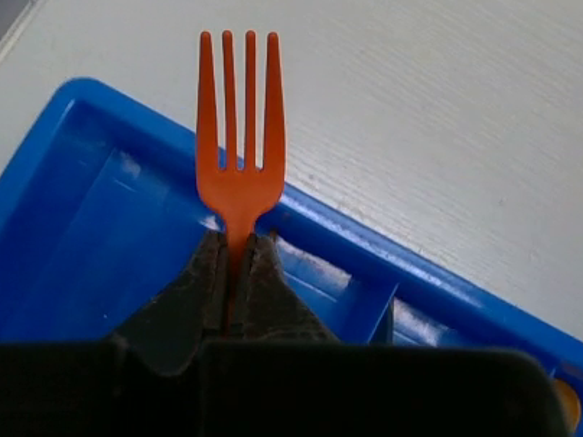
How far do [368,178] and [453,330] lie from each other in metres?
0.097

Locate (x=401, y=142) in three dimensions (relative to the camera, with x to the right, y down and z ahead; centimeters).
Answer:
(6.4, -4.5, 33.4)

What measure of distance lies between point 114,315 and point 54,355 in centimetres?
28.9

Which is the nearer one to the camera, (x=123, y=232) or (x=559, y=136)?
(x=123, y=232)

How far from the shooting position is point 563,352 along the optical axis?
0.806 feet

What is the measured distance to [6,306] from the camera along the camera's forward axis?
0.930 ft

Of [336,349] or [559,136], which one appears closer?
[336,349]

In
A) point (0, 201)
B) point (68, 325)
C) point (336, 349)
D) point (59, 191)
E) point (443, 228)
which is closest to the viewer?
point (336, 349)

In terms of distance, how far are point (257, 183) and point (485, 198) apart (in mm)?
227

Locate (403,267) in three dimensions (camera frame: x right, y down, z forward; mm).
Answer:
(46, 20, 241)

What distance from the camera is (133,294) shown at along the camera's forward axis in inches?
12.19

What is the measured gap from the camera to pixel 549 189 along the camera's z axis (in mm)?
340

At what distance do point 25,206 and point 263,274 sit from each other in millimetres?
172

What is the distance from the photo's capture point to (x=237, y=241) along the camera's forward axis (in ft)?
0.449

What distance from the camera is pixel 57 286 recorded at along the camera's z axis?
30.6cm

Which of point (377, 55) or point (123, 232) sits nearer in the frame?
point (123, 232)

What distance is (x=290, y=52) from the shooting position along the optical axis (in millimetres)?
332

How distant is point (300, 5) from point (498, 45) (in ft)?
0.403

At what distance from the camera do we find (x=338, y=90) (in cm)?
33.3

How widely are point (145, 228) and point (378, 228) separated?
13.2 centimetres

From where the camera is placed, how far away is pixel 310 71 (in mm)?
333

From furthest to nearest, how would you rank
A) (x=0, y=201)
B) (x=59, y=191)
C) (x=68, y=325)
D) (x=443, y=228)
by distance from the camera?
(x=443, y=228) → (x=68, y=325) → (x=59, y=191) → (x=0, y=201)

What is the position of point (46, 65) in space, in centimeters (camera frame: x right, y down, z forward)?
(-14.3, -8.9, 31.9)
